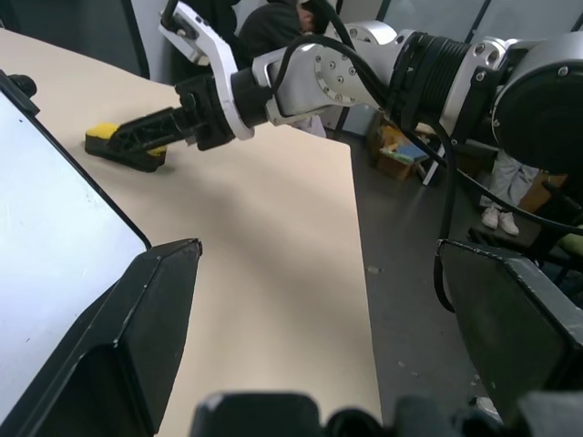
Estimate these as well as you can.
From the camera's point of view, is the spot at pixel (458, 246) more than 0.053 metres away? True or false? True
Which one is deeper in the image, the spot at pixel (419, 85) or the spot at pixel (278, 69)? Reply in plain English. Probably the spot at pixel (278, 69).
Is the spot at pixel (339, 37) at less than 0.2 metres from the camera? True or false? False
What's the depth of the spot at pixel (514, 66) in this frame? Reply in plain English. It's 0.235 metres away.
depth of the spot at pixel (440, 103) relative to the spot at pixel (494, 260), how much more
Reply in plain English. 0.181 metres more distance.
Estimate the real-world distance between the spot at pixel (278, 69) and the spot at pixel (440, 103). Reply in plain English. Roughly 0.137 metres in a straight line.
